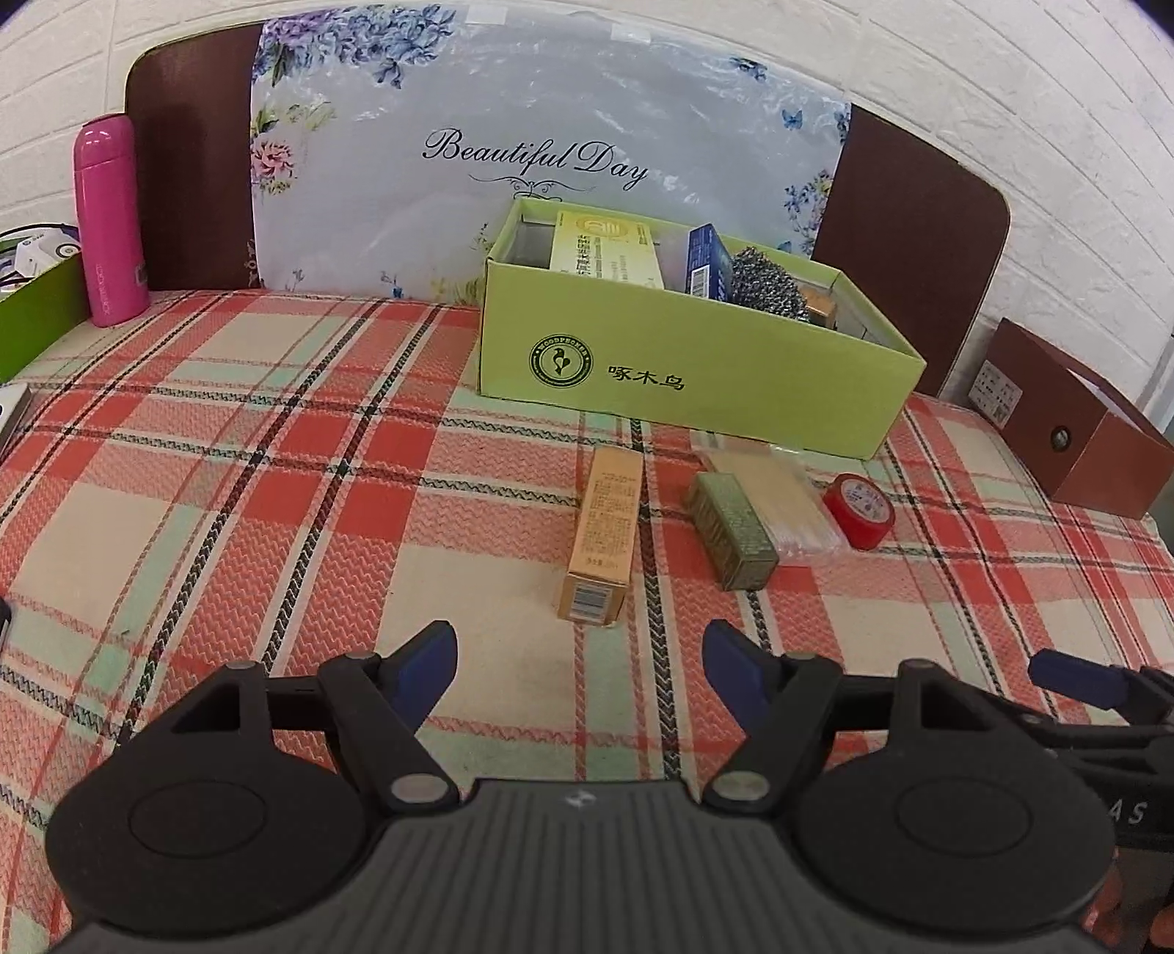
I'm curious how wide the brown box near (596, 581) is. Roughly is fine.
~1 inch
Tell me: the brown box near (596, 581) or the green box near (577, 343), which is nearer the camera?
the brown box
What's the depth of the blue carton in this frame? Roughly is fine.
~12 inches
